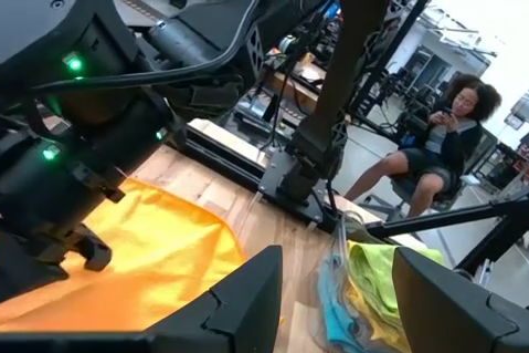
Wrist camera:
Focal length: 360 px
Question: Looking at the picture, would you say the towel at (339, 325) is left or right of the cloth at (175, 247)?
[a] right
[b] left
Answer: a

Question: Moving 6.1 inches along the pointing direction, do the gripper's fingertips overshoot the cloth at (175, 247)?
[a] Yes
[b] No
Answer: b

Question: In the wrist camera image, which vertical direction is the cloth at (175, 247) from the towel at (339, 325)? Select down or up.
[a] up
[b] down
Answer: a

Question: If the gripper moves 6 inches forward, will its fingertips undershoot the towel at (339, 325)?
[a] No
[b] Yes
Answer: b

